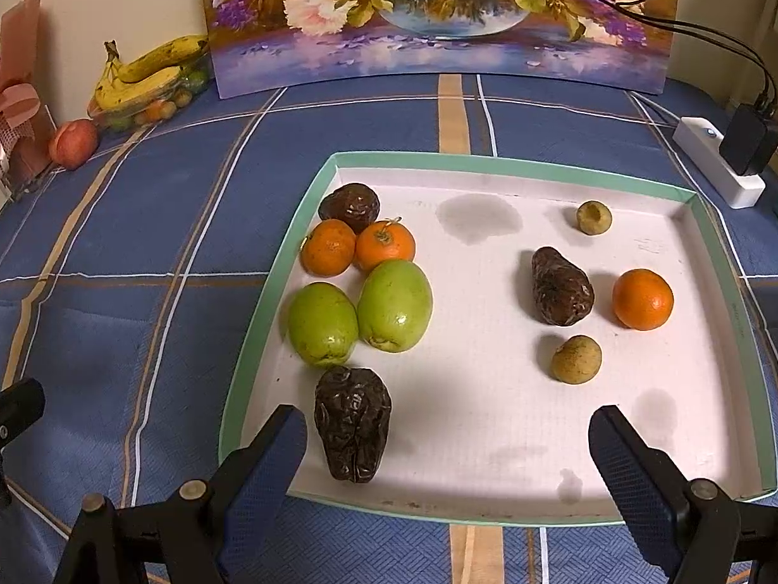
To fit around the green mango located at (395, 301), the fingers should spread 3.7cm.
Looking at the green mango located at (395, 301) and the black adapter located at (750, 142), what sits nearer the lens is the green mango.
